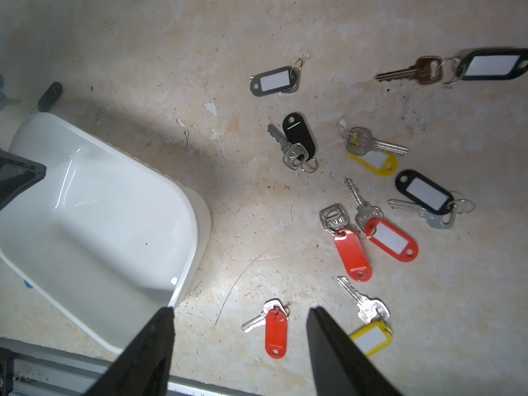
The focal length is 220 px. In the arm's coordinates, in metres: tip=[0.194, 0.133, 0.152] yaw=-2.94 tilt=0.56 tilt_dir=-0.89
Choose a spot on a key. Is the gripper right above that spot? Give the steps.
Key: pixel (425, 72)
Where the gripper would land: (273, 249)
Offset right in the picture ≈ 0.136 m
Offset up in the picture ≈ 0.158 m
Picture right, in the arm's axes = (cos(yaw), sin(yaw)) = (cos(-2.94), sin(-2.94)) = (-0.980, -0.200)
Picture up, in the arm's axes = (-sin(yaw), cos(yaw)) = (0.200, -0.980)
Move = offset right * picture right + offset up * picture up = 0.136 * (-0.980, -0.200) + 0.158 * (0.200, -0.980) = (-0.102, -0.182) m
Target = tip + move = (0.194, 0.133) + (-0.102, -0.182) = (0.092, -0.049) m
Length of the move = sqrt((-0.102)^2 + (-0.182)^2) = 0.209 m
Lined up (within 0.02 m)? 0.209 >= 0.02, so no
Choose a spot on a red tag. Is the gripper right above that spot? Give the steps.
Red tag: pixel (386, 235)
Where the gripper would land: (273, 249)
Offset right in the picture ≈ 0.104 m
Offset up in the picture ≈ 0.019 m
Picture right, in the arm's axes = (cos(yaw), sin(yaw)) = (cos(-2.94), sin(-2.94)) = (-0.980, -0.200)
Picture up, in the arm's axes = (-sin(yaw), cos(yaw)) = (0.200, -0.980)
Move = offset right * picture right + offset up * picture up = 0.104 * (-0.980, -0.200) + 0.019 * (0.200, -0.980) = (-0.098, -0.039) m
Target = tip + move = (0.194, 0.133) + (-0.098, -0.039) = (0.096, 0.094) m
Length of the move = sqrt((-0.098)^2 + (-0.039)^2) = 0.105 m
Lined up (within 0.02 m)? 0.105 >= 0.02, so no
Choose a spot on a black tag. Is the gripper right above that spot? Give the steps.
Black tag: pixel (414, 186)
Where the gripper would land: (273, 249)
Offset right in the picture ≈ 0.126 m
Offset up in the picture ≈ 0.061 m
Picture right, in the arm's axes = (cos(yaw), sin(yaw)) = (cos(-2.94), sin(-2.94)) = (-0.980, -0.200)
Picture up, in the arm's axes = (-sin(yaw), cos(yaw)) = (0.200, -0.980)
Move = offset right * picture right + offset up * picture up = 0.126 * (-0.980, -0.200) + 0.061 * (0.200, -0.980) = (-0.111, -0.085) m
Target = tip + move = (0.194, 0.133) + (-0.111, -0.085) = (0.083, 0.048) m
Length of the move = sqrt((-0.111)^2 + (-0.085)^2) = 0.140 m
Lined up (within 0.02 m)? 0.140 >= 0.02, so no
